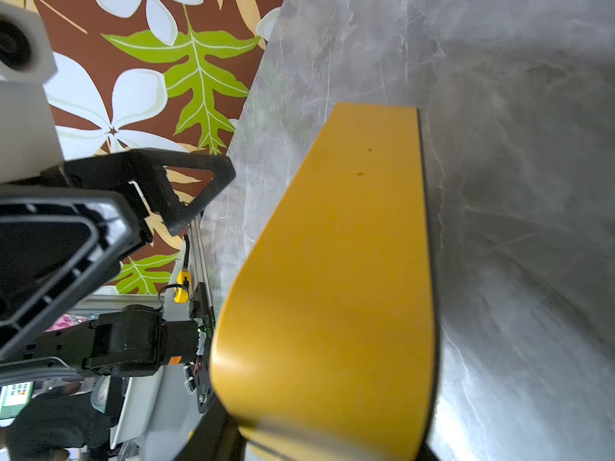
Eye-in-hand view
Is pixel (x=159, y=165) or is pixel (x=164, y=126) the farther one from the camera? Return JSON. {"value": "pixel (x=164, y=126)"}
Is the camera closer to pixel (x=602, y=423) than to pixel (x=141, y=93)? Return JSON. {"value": true}
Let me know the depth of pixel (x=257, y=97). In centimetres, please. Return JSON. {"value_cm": 42.8}
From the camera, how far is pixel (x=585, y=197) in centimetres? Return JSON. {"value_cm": 11.8}
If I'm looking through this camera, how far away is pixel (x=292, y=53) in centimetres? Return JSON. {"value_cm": 35.7}
